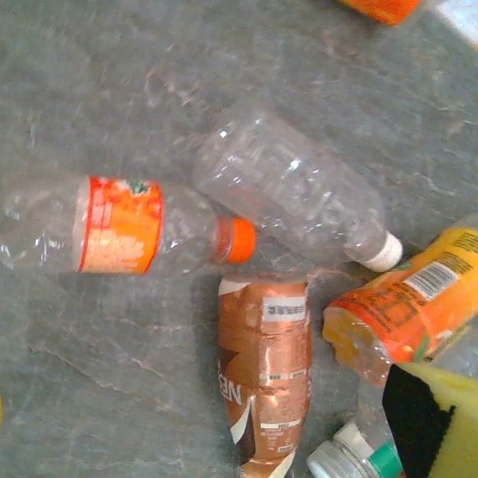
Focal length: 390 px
Query: With y growing downward, would a filter keeping objects whose y is smaller than the y of the printed label at pixel x=124, y=208 keep the white label at pixel x=280, y=309?
Result: no
Query: Sorting the printed label at pixel x=124, y=208 and the white label at pixel x=280, y=309 by pixel row counted from the top, largest first, which ends up first in the list: the printed label at pixel x=124, y=208 or the white label at pixel x=280, y=309?
Result: the white label
Query: If I poke the left side of the printed label at pixel x=124, y=208, as seen in the image, does it move closer to the white label at pixel x=280, y=309?
Result: yes
Query: As the camera sees it, on which side, left or right, is the printed label at pixel x=124, y=208 free to be touched without a sideways swipe also catching the white label at pixel x=280, y=309?
Result: left
